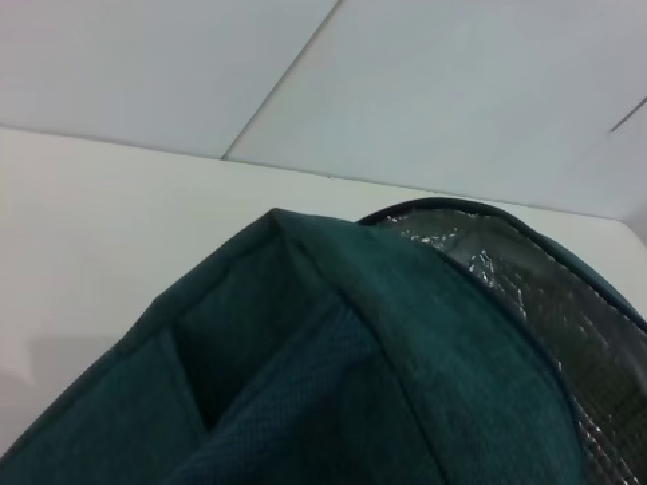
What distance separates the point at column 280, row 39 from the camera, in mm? That's 460 mm.
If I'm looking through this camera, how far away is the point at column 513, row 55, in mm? The depth is 579 mm.
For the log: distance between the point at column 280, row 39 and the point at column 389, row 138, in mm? approx 157 mm
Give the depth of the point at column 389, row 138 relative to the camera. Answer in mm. Depth: 595 mm.
